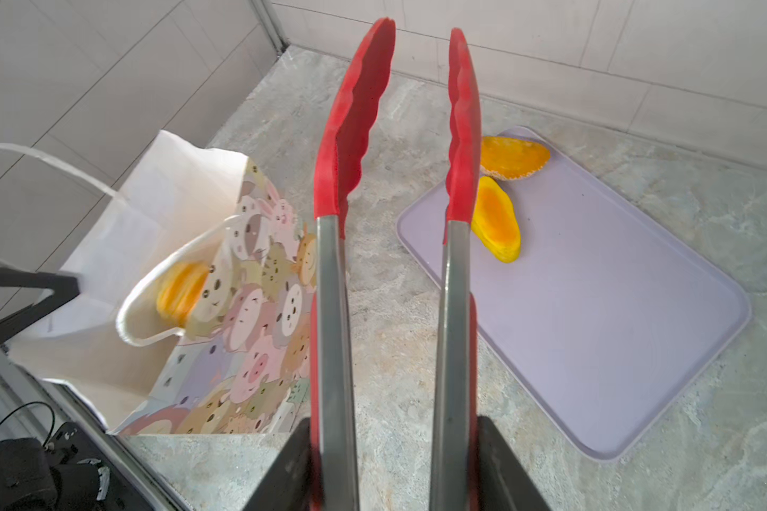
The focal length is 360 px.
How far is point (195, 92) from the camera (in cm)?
72.2
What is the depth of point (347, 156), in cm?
12.1
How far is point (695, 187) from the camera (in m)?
0.494
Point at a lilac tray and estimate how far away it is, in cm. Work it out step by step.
Location: (608, 316)
Edge pixels: (511, 371), (654, 221)
Size in pixels = √((654 − 511)² + (371 − 221)²) = 207 px
Actual size ≈ 26.9 cm
Distance = focal length × actual size ÷ size in pixels = 360 × 26.9 ÷ 207 = 46.8 cm
